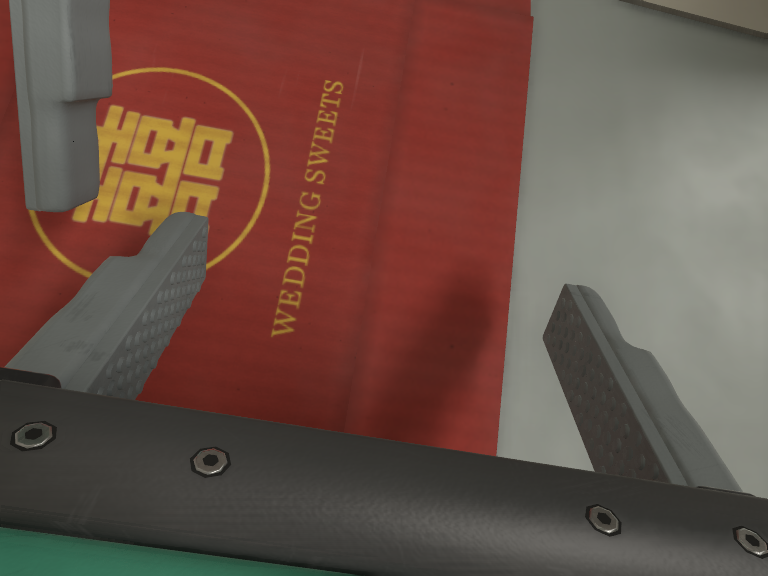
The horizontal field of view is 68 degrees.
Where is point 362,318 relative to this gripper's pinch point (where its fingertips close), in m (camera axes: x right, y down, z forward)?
(-0.008, 0.013, 0.037)

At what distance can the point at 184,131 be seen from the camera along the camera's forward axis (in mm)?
215

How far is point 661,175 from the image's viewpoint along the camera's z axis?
0.233 m

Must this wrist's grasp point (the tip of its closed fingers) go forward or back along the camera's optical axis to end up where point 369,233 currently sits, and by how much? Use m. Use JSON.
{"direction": "forward", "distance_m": 0.046}

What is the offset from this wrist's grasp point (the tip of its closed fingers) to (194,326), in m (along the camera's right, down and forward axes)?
(-0.065, 0.015, 0.030)

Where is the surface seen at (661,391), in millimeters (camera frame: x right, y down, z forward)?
(61, 23, 125)

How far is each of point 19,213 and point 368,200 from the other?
0.403ft

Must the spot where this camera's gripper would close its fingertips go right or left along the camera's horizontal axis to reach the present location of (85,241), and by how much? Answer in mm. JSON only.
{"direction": "left", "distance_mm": 104}

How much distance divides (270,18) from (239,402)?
6.08 inches

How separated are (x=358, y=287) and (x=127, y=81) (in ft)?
0.393

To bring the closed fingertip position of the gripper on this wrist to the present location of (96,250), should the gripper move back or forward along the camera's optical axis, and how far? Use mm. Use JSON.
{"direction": "forward", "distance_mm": 34}

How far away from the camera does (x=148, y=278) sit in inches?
4.88

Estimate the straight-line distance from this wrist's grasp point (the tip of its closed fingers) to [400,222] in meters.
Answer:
0.054

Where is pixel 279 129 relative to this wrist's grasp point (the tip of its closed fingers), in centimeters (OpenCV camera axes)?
(-4.0, -5.9, 5.4)

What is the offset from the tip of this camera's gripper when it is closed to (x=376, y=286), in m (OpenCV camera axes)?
(-0.003, 0.002, 0.041)

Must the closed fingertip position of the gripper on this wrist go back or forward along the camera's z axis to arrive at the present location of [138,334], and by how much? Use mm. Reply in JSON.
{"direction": "back", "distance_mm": 52}

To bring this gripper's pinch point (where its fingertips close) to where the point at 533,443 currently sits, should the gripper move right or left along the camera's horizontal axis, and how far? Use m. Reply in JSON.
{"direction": "right", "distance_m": 0.051}

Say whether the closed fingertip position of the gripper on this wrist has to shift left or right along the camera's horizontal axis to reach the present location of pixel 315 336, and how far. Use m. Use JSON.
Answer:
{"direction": "left", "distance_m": 0.024}

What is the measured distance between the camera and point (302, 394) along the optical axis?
19.2cm

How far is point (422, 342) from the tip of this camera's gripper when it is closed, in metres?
0.044
